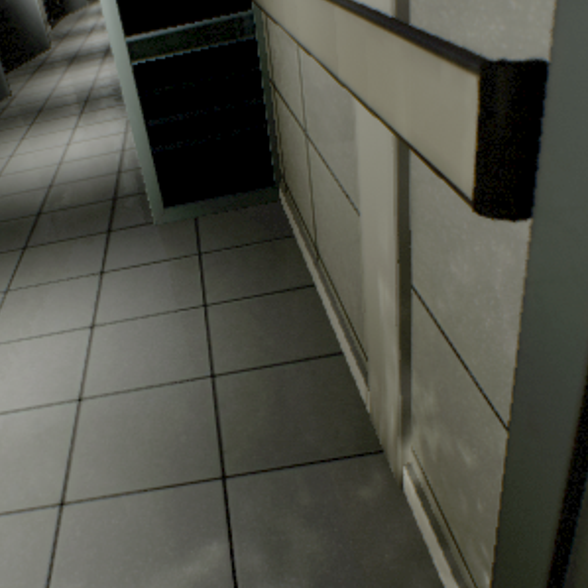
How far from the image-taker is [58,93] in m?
6.98

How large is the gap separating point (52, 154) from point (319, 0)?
3.97 m

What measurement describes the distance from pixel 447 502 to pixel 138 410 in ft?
3.68

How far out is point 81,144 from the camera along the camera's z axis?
16.6 feet

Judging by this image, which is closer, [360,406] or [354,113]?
[354,113]

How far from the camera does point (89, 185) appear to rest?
4.19 m

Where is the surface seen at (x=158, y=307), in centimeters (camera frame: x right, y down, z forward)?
(-61, 6, 272)

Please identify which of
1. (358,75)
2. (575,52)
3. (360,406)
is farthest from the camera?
(360,406)

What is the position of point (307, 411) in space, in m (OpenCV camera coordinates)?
(0.03, 0.39, 2.06)

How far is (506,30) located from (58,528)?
5.34 ft

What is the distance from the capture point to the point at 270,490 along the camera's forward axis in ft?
5.87

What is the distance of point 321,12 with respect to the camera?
1.57 m

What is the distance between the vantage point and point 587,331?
72 cm

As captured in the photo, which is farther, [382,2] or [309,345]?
[309,345]

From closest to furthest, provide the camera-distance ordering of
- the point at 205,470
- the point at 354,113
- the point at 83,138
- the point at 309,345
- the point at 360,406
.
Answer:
the point at 354,113
the point at 205,470
the point at 360,406
the point at 309,345
the point at 83,138

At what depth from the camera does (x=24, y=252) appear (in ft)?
11.1

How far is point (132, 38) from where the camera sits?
3.01 meters

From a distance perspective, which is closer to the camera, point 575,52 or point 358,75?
point 575,52

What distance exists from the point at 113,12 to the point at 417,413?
2.39 metres

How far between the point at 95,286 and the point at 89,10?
13.5 m

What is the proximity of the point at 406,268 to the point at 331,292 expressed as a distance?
1.07m

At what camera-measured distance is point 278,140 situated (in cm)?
332

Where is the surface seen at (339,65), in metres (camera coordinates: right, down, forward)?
(0.09, -0.51, 1.49)
